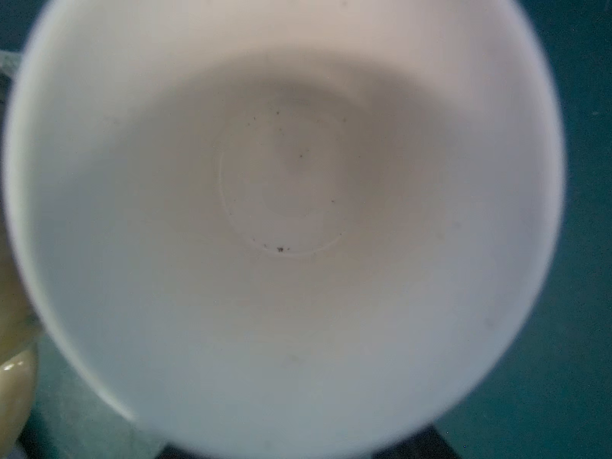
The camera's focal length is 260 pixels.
**Looking from the camera, how much further away is the surface at x=549, y=362 than the surface at x=546, y=55 (centimeters)?**
approximately 4.3 centimetres

**Determine whether the surface at x=548, y=305 or the surface at x=604, y=431 is closer to the camera.**
the surface at x=548, y=305

**How far is the surface at x=533, y=407 from me, looking through this camera (centimeters)?**
approximately 17.6 centimetres

**If I'm looking through this camera, how far away is the surface at x=586, y=78 (centimeters)?**
approximately 12.9 centimetres

**From the camera, how far is the surface at x=502, y=399 (centimeters)?**
approximately 17.4 centimetres

